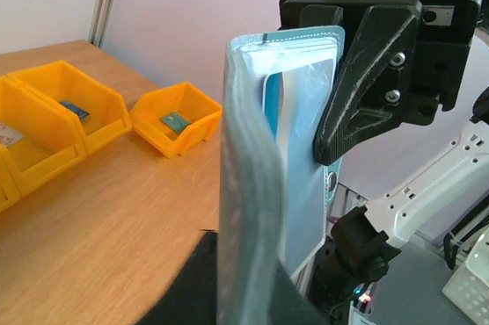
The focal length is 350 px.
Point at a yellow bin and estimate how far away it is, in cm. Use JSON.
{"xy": [58, 82], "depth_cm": 64.2}
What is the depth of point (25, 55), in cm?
74.4
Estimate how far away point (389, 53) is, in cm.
15.1
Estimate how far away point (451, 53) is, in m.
0.169
